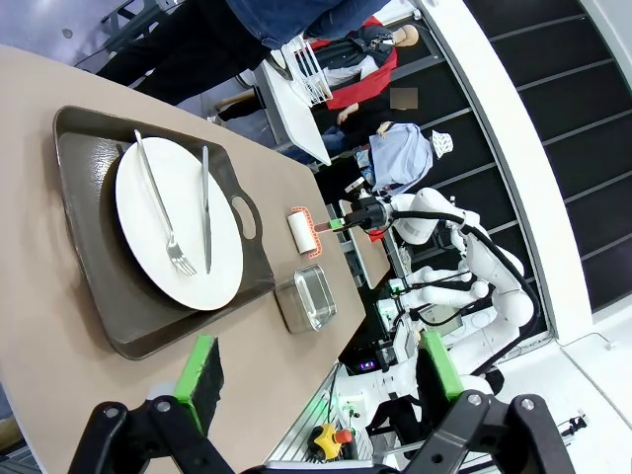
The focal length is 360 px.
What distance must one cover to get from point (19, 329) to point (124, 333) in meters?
0.124

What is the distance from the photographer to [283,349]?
639 millimetres

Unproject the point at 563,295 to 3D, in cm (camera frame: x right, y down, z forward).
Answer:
(329.8, 71.0, 394.7)

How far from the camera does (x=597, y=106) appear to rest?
349.0 cm

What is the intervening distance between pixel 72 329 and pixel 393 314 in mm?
2134

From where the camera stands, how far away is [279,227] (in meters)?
0.831

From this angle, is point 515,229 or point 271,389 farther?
point 515,229

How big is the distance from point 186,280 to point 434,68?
4.966 meters

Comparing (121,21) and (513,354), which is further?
(513,354)

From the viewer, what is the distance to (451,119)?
442.1 cm

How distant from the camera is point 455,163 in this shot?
4.501 metres

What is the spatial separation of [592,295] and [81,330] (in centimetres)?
542.3

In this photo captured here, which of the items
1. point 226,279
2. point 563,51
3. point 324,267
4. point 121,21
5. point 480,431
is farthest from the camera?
point 563,51

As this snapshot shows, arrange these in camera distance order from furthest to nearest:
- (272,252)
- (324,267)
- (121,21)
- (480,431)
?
(121,21)
(324,267)
(272,252)
(480,431)

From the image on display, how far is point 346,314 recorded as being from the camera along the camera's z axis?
1059mm

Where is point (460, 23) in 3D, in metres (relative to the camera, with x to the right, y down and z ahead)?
(1.936, -2.921, 3.889)

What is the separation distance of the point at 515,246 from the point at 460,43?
282.5 cm

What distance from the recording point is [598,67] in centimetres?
337.7

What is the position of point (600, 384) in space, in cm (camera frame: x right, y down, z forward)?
(295.9, 147.5, 265.5)

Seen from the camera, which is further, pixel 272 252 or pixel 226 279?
pixel 272 252

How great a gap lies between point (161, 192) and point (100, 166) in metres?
0.096

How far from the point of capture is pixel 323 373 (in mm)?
756

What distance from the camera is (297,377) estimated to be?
0.642 m
